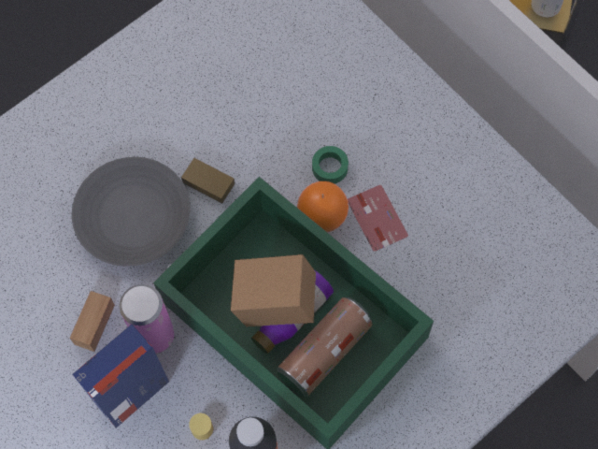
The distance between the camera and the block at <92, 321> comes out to 1.49 m.
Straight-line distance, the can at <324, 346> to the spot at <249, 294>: 0.12 m.
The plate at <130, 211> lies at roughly 1.58 m from the camera.
